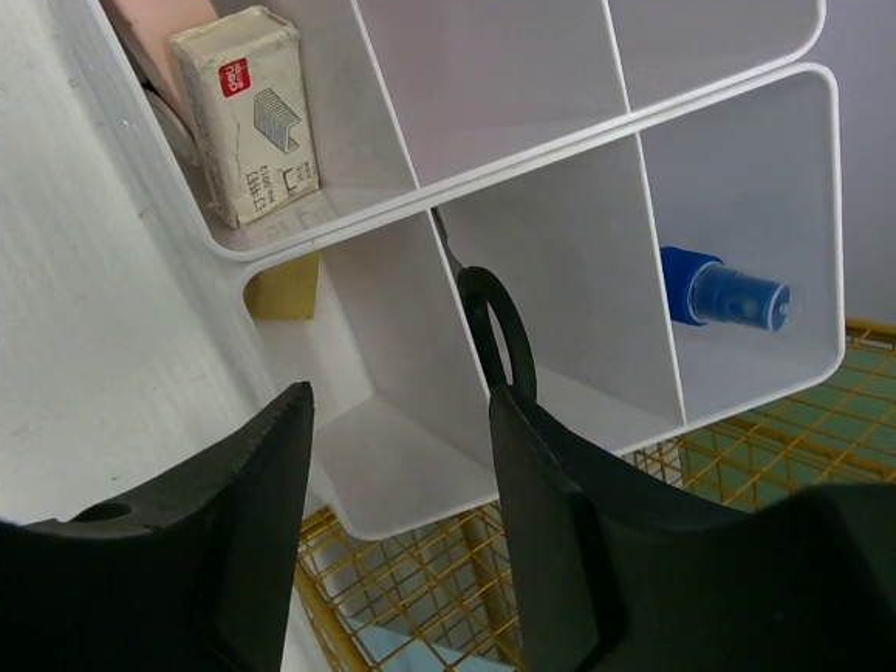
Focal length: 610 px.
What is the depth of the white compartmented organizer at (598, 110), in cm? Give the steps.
Real size ≈ 18.0 cm
Edge pixels: (178, 233), (839, 233)
Size in the image = 839 − 178 = 661 px
Depth = focal length × real size / size in the image = 610 × 18.0 / 661 = 16.6 cm
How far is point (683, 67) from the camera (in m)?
0.17
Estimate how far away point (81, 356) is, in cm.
20.0
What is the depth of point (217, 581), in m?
0.07
